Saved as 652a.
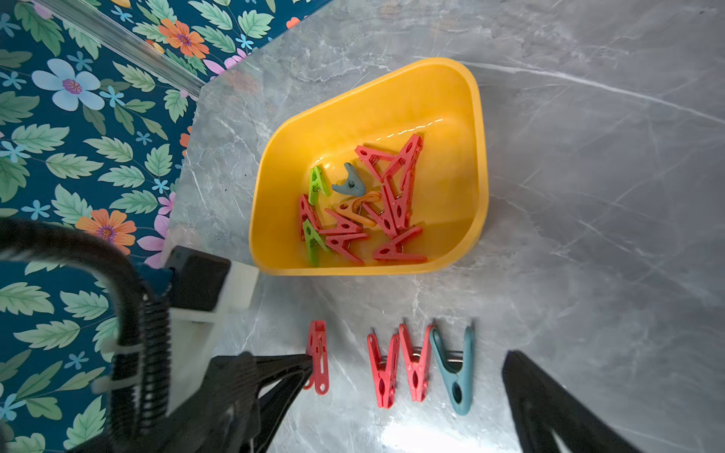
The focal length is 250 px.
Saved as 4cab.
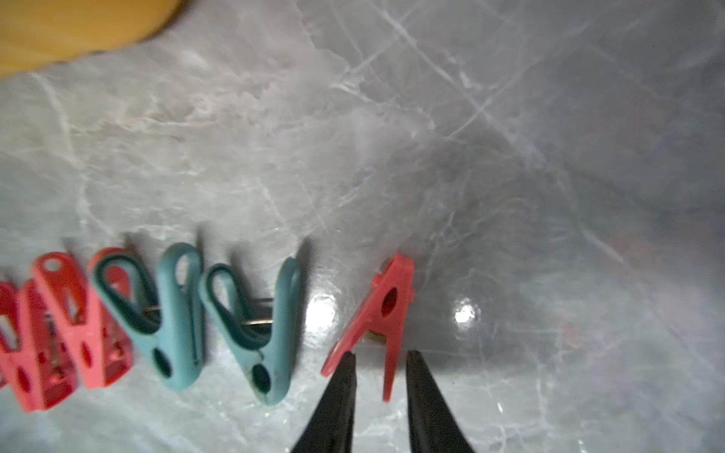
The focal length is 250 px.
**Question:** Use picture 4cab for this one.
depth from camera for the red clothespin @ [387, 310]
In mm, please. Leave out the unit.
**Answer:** 97

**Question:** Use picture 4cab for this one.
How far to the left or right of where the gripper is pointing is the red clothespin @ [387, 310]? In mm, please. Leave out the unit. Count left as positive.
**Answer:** -5

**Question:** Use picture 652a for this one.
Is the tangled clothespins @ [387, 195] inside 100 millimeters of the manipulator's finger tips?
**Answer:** no

